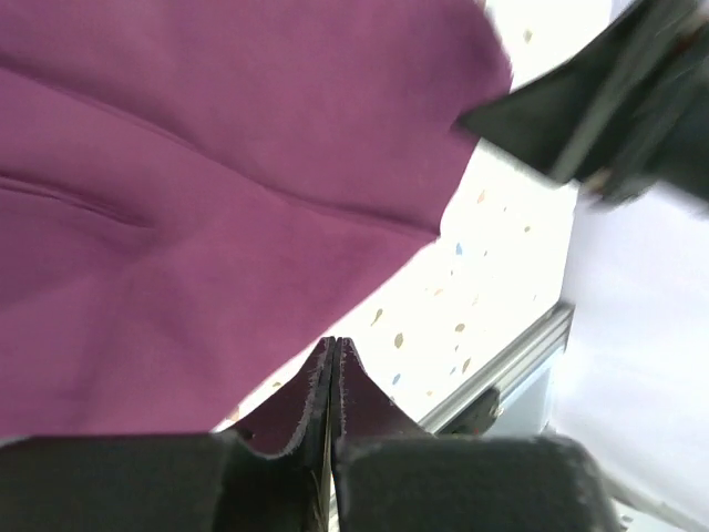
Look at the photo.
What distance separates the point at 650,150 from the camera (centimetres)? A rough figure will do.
20 cm.
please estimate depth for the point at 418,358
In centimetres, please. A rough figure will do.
43 cm.
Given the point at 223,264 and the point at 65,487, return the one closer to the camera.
The point at 65,487.
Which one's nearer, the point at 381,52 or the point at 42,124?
The point at 42,124.
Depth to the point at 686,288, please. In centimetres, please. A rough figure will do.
53 cm.
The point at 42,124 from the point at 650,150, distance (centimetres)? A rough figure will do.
27 cm.
